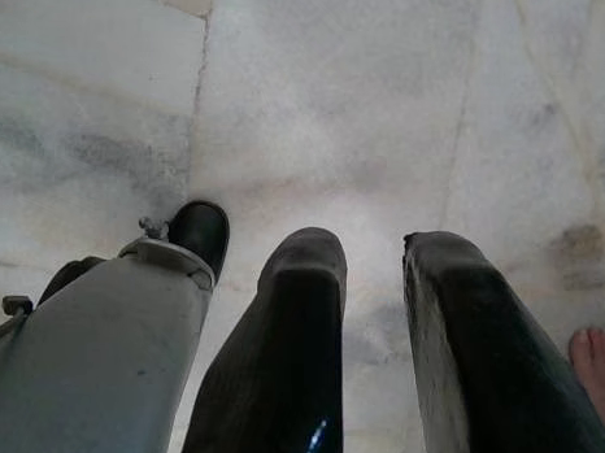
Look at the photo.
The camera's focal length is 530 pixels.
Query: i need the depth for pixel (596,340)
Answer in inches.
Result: It's roughly 27.4 inches from the lens.
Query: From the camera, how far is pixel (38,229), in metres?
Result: 0.632 metres from the camera.
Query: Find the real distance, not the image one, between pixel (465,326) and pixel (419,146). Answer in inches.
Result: It's about 23.9 inches.
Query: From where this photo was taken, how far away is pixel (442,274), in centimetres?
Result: Pixel (442,274) sits about 7.3 centimetres away.
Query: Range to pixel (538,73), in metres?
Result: Close to 0.641 metres.
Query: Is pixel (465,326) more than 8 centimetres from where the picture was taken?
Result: Nope.
